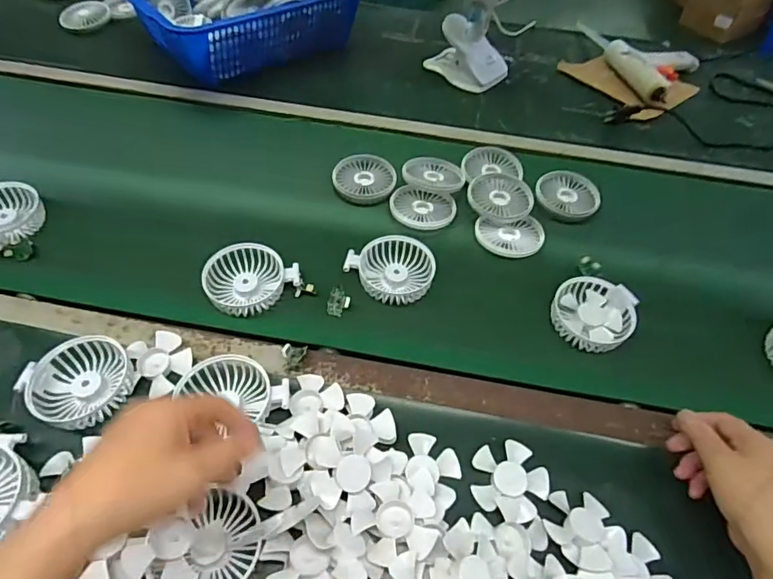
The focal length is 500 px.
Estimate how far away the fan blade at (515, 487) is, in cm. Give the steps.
Endpoints: (510, 439), (510, 523)
Real span ≈ 7.6 cm
Apparent span = 523 − 439 = 84 px
Distance from the camera = focal length × real span / apparent span = 500 × 7.6 / 84 = 45.2 cm
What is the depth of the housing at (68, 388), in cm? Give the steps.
Endpoints: (29, 412), (127, 353)
Real span ≈ 11.0 cm
Apparent span = √((127 − 29)² + (412 − 353)²) = 114 px
Distance from the camera = focal length × real span / apparent span = 500 × 11.0 / 114 = 48.2 cm
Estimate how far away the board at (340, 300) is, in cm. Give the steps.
Endpoints: (338, 286), (338, 317)
Real span ≈ 3.6 cm
Apparent span = 317 − 286 = 31 px
Distance from the camera = focal length × real span / apparent span = 500 × 3.6 / 31 = 58.1 cm
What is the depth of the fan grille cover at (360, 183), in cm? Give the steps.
Endpoints: (331, 178), (397, 178)
Real span ≈ 9.2 cm
Apparent span = 397 − 331 = 66 px
Distance from the camera = focal length × real span / apparent span = 500 × 9.2 / 66 = 69.7 cm
